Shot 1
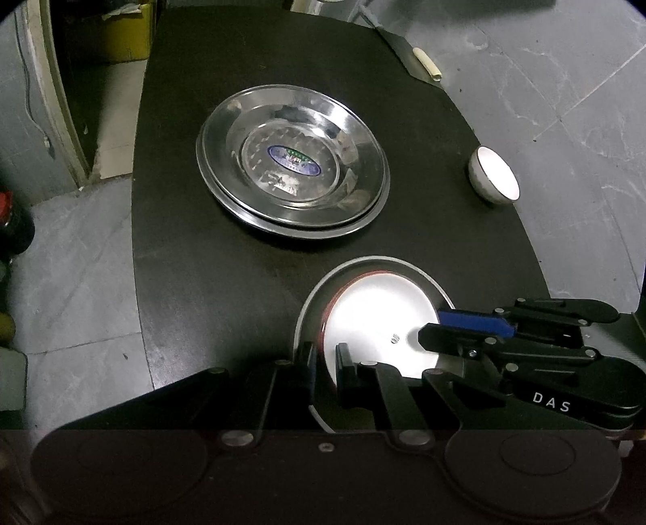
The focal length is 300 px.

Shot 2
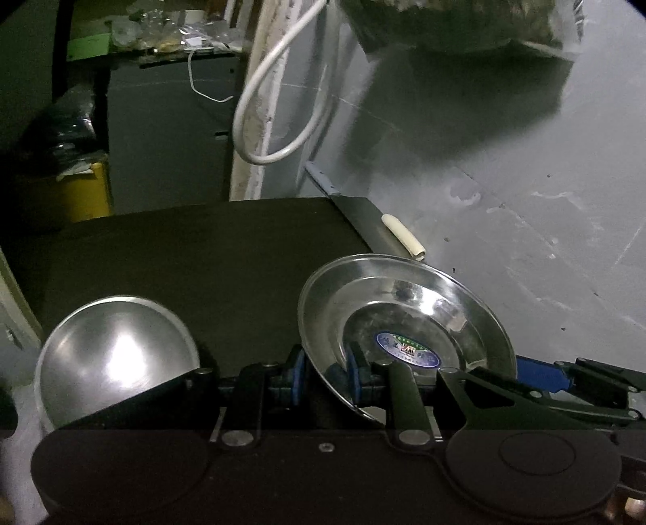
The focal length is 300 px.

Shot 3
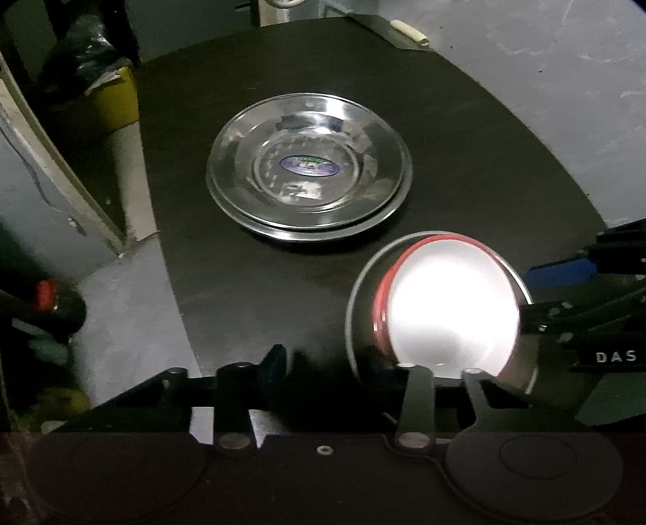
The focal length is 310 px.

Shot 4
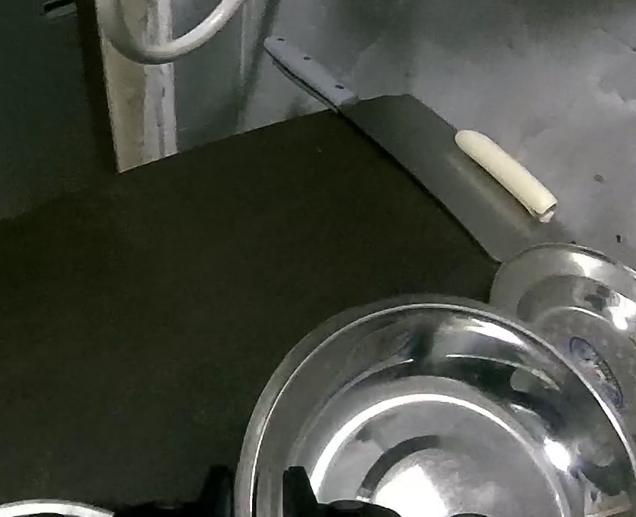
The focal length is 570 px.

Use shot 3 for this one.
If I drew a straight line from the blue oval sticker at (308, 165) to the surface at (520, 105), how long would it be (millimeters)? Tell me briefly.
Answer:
Roughly 350 mm.
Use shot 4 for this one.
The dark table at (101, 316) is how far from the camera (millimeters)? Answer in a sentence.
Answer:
That's 279 mm.
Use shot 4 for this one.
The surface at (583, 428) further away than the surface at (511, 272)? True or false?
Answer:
false
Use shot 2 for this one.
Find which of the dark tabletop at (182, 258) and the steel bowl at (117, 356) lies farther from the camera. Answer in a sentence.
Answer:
The dark tabletop is more distant.
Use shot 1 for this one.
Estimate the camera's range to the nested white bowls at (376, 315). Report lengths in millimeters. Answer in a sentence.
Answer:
That's 186 mm.
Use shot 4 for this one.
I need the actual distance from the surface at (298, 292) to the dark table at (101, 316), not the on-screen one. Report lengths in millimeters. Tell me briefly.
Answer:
Roughly 107 mm.
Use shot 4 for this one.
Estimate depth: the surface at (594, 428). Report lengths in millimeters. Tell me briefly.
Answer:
Estimated at 193 mm.
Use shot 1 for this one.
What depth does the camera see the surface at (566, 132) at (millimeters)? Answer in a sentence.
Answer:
That's 281 mm.
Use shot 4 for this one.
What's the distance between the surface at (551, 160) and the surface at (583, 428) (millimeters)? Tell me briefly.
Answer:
~233 mm
